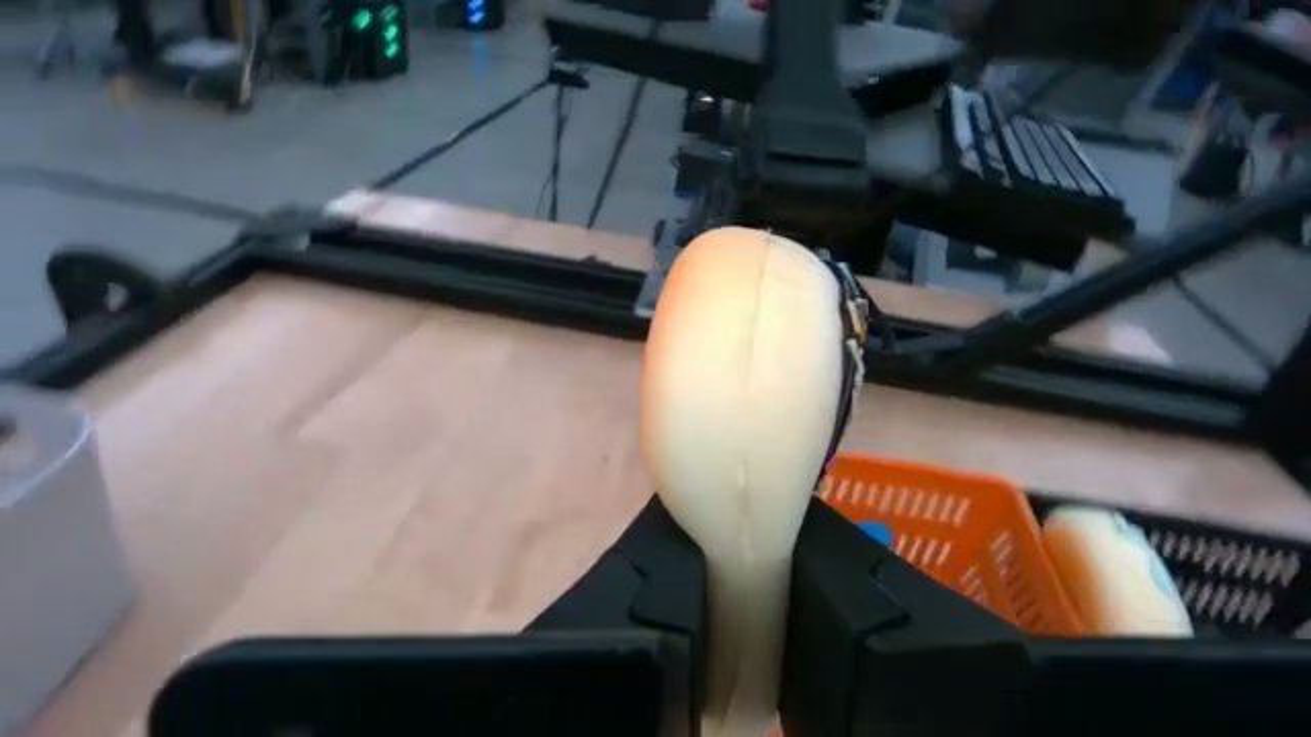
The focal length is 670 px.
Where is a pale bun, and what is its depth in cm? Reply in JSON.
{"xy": [1113, 572], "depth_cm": 23.2}
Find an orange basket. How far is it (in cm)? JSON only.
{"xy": [953, 514], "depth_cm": 30.6}
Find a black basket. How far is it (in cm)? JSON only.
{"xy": [1240, 572], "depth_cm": 30.3}
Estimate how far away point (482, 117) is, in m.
3.724
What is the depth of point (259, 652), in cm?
3.6
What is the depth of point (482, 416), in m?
0.378
